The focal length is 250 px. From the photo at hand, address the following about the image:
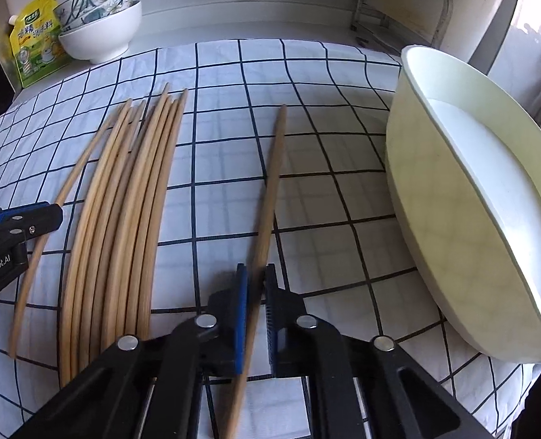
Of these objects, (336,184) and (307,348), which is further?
(336,184)

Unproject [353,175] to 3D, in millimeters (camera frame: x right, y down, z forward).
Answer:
(59, -31, 167)

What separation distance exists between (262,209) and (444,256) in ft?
0.342

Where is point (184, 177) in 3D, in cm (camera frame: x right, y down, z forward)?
(-5.6, -2.8, 15.5)

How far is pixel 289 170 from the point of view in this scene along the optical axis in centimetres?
16.4

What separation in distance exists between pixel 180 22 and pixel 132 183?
0.362 meters

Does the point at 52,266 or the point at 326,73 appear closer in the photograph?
the point at 52,266

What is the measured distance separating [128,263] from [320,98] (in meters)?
0.208

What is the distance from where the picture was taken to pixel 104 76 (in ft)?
0.668

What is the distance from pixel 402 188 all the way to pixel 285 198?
7.1 centimetres

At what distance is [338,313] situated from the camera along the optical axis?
0.122 metres

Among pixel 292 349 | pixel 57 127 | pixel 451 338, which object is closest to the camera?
pixel 292 349

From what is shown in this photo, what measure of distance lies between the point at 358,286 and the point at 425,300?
49mm

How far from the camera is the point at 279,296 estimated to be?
97mm

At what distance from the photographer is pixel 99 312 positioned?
0.103m

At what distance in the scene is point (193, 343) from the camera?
0.066 m

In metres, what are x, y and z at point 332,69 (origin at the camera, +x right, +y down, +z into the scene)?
(0.071, -0.165, 0.232)

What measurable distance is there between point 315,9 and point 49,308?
542mm

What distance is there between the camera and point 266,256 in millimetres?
133

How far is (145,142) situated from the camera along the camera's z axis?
0.509 ft

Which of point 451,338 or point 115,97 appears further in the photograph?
point 115,97

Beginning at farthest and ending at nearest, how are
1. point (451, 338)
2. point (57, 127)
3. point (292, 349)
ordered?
point (57, 127), point (451, 338), point (292, 349)

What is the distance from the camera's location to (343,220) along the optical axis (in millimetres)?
149
